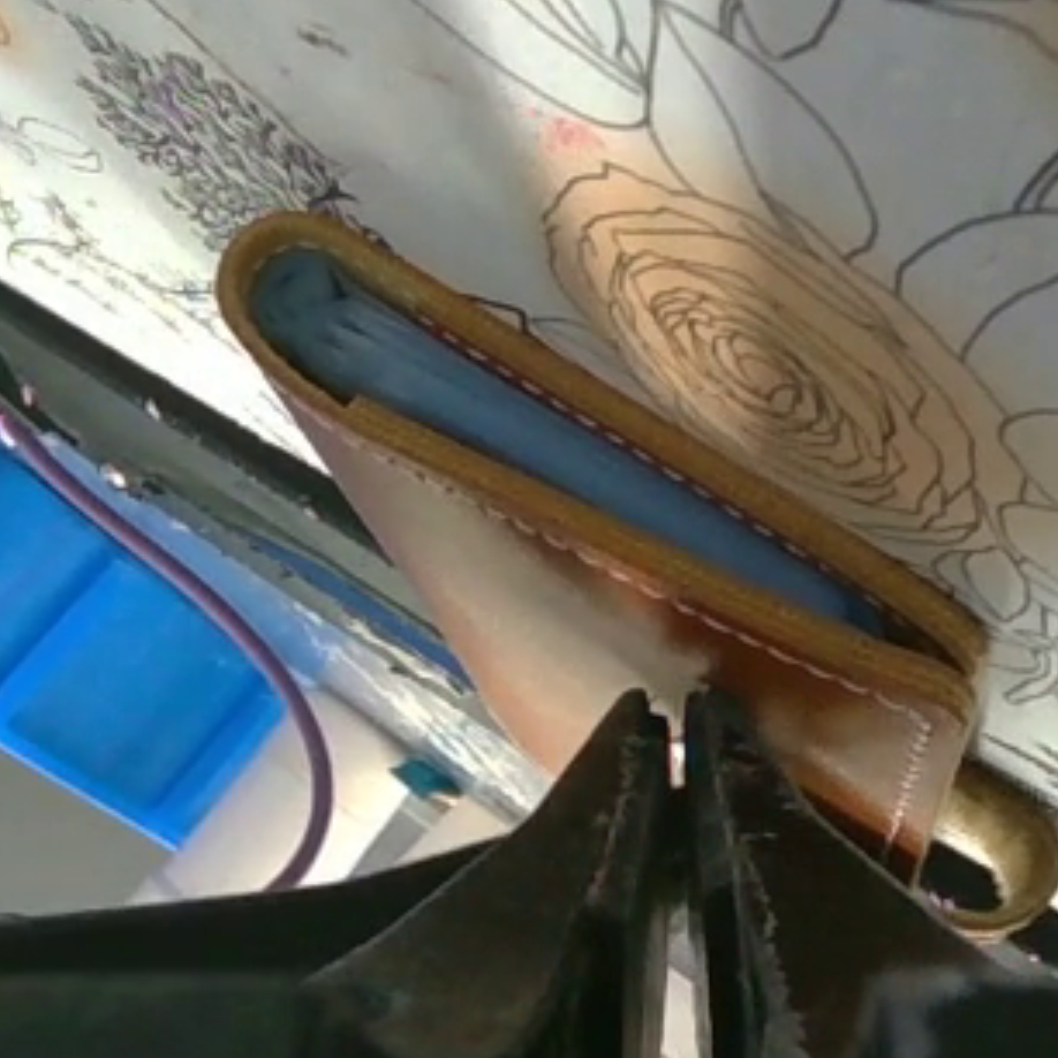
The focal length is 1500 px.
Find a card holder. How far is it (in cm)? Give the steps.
Position in the image: (592, 558)
Endpoints: (271, 387), (948, 798)
Span in pixels = sqrt((948 - 271)^2 + (798 - 387)^2) = 792 px
Actual span: about 6.9 cm
Distance from the camera = focal length * actual span / span in pixels = 1500 * 6.9 / 792 = 13.1 cm
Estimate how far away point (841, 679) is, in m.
0.121
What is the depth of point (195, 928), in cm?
13.1
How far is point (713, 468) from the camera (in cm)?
12.5
